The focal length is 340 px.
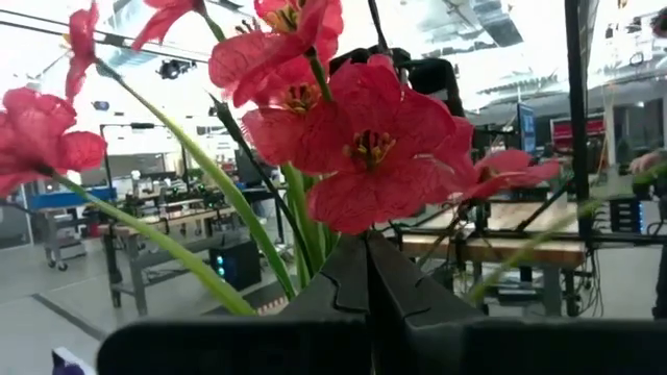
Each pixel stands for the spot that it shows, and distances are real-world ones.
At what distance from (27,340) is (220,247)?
1612 millimetres

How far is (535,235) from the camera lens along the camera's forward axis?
1.26 metres

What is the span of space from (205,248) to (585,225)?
296.9 centimetres

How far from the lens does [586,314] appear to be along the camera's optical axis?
2.12 meters

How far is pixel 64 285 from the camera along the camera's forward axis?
3.83 meters

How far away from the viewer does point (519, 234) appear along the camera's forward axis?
130.7 cm

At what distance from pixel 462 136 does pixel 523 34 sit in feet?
16.85

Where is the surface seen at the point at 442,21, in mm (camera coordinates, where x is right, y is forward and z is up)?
(1305, 4101, 2067)

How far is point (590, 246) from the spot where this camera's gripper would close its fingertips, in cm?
141.4

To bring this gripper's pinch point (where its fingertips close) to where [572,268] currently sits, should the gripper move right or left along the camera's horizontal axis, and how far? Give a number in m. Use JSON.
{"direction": "right", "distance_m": 0.783}

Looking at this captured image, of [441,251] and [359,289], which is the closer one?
[359,289]

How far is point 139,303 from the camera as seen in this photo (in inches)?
117.31

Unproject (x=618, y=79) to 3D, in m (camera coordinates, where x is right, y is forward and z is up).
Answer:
(3.568, 4.209, 1.395)

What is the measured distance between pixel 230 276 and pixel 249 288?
236mm

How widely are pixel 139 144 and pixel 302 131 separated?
15.727ft

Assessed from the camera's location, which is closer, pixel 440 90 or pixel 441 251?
pixel 440 90

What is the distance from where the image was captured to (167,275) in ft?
10.43

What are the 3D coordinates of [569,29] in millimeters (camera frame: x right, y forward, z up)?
(833, 1188, 572)

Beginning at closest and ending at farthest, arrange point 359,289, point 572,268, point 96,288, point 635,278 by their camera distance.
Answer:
point 359,289 < point 572,268 < point 635,278 < point 96,288

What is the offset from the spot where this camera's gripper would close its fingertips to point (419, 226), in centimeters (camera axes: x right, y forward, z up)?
(38.8, 149.5, -15.4)

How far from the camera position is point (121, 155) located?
13.471 ft

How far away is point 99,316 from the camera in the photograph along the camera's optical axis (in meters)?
2.99

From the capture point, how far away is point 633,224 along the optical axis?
179.4 cm

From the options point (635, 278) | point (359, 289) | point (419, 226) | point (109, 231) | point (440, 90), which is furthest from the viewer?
point (109, 231)

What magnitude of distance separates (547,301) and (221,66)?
1395 mm

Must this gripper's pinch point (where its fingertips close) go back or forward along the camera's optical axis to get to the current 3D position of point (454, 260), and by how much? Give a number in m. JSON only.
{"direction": "forward", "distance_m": 1.235}

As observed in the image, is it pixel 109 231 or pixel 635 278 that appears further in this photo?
pixel 109 231
